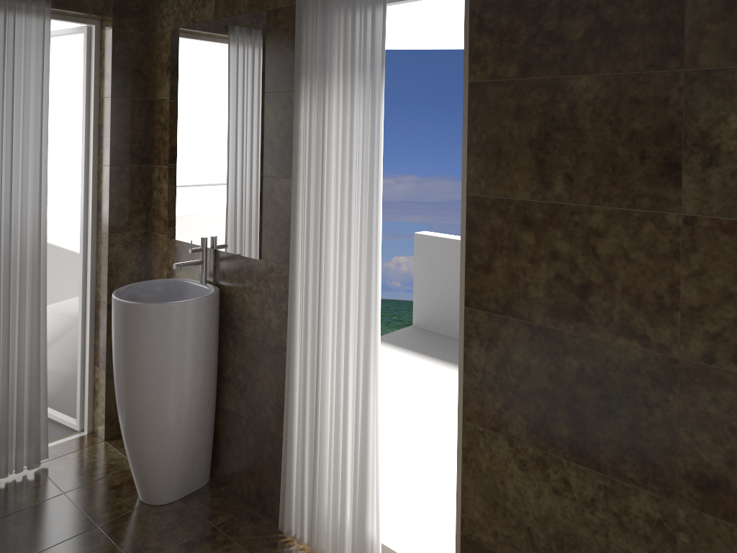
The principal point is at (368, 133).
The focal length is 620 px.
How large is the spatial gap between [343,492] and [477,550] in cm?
54

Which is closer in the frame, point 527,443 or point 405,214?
point 527,443

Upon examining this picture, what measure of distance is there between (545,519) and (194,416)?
1542 millimetres

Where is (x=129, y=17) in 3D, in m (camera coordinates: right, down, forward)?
(-1.27, -0.61, 3.30)

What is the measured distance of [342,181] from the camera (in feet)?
7.53

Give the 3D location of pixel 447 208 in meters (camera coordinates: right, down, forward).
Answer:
(2.09, 1.99, 16.50)

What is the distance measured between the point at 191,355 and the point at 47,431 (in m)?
1.01

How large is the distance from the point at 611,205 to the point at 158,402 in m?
2.00

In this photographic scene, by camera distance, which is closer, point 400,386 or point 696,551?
point 696,551

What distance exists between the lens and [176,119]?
3.15 meters

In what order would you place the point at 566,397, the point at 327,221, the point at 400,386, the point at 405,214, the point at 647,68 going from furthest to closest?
the point at 405,214, the point at 400,386, the point at 327,221, the point at 566,397, the point at 647,68

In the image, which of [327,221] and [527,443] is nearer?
[527,443]

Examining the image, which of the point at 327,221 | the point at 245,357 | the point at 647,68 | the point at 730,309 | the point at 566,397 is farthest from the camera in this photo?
the point at 245,357

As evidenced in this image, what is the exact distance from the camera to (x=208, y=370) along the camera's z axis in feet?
8.89

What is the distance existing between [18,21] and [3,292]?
1.24 metres

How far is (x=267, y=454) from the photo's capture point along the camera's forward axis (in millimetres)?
2633

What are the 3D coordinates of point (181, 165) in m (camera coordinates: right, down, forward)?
(-0.94, 0.16, 3.12)

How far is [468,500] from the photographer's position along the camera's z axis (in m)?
1.95

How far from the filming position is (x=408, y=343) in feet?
16.1

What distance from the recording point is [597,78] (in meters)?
1.69

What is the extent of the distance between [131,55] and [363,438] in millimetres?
2243

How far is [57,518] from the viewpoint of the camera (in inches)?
102

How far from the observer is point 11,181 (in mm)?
2849
